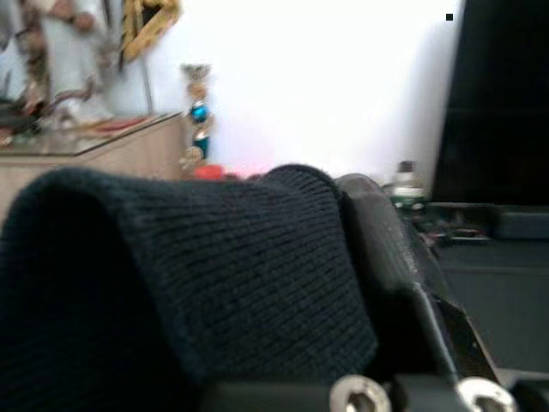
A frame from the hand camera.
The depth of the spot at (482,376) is 7 centimeters.
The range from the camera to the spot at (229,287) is 7 centimeters.
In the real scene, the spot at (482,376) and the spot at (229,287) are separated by 5 centimeters, point to point.
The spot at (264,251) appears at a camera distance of 7 centimeters.
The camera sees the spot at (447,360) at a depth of 7 centimeters.
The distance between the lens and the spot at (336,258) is 7 centimeters.
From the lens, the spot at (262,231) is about 7 centimeters away.
